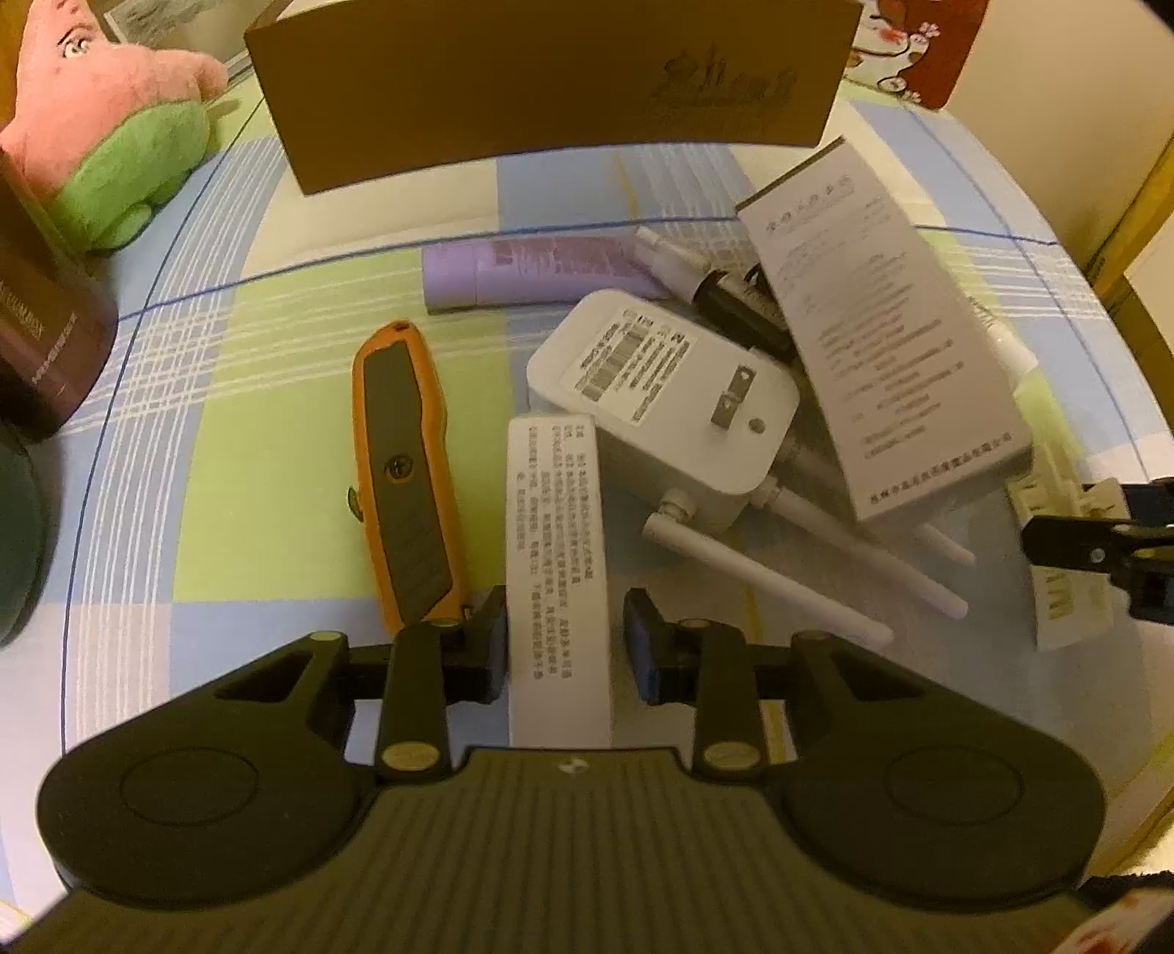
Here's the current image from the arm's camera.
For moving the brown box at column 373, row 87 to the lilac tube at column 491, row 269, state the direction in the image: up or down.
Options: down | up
down

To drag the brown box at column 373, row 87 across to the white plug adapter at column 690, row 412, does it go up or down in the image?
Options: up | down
down

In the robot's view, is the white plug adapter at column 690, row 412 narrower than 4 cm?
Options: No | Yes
No

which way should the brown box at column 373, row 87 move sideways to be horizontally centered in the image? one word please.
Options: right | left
right

